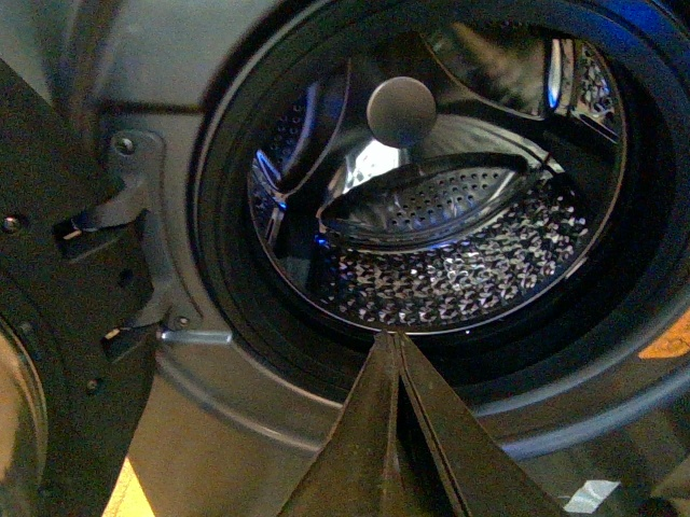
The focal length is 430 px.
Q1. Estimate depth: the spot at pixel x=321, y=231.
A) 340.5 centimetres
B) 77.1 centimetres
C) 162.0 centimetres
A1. B

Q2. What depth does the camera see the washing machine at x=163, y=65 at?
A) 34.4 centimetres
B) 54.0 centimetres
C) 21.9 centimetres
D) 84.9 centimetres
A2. C

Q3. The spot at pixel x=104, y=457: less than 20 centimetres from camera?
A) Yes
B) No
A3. B

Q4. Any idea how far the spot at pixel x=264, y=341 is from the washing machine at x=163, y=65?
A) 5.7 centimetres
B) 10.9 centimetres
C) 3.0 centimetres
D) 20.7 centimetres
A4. D

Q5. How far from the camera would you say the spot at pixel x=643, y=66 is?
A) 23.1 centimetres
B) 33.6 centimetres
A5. A

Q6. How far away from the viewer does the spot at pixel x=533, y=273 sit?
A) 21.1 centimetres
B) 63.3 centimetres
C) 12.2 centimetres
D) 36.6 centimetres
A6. B

